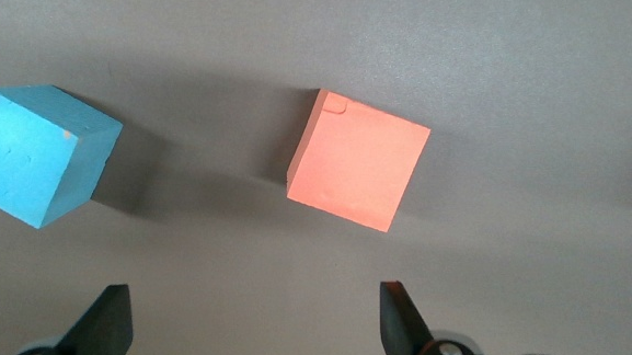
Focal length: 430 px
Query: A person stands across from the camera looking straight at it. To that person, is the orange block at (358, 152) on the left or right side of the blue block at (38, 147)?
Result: Left.
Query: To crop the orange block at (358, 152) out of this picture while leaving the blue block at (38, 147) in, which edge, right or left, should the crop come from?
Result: Right.
